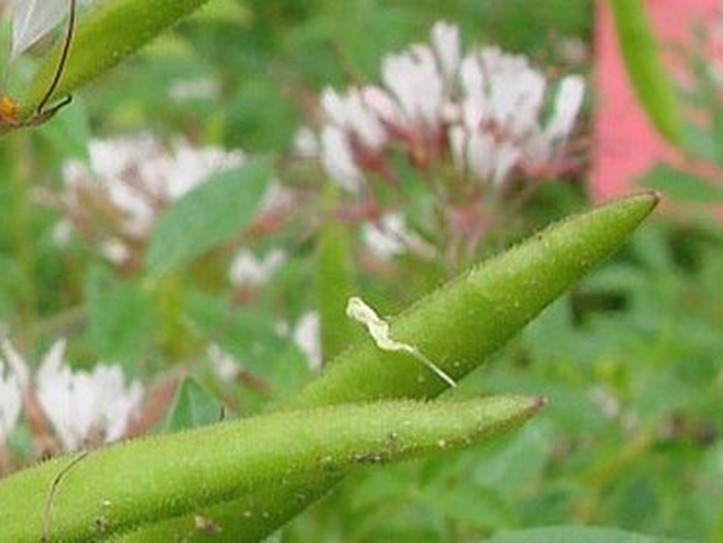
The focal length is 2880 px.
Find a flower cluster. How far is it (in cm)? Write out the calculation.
Pixel: (444, 141)
Opposite edges: (329, 176), (583, 98)
Size in the image = √((583 − 329)² + (176 − 98)²) = 266 px
True size ≈ 3.2 cm
Distance = focal length × true size / size in the image = 2880 × 3.2 / 266 = 34.6 cm
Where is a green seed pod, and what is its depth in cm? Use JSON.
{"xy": [182, 479], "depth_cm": 20.8}
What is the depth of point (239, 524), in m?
0.226
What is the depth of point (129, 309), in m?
0.386
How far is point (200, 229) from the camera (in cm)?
38.7
